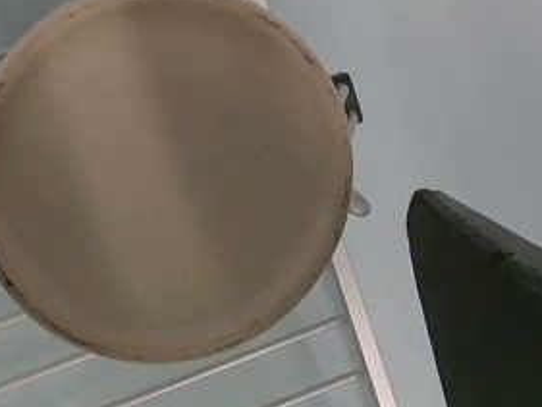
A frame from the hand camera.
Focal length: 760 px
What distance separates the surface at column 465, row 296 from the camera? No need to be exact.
It's 13 centimetres away.
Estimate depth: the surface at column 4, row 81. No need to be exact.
Close to 13 centimetres.
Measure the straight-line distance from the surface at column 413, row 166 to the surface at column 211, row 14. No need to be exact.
Close to 22 centimetres.
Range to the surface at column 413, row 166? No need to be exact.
35 centimetres or so.
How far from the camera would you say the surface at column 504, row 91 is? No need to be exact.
I'd say 35 centimetres.
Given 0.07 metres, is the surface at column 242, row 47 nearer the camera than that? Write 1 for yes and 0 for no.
0
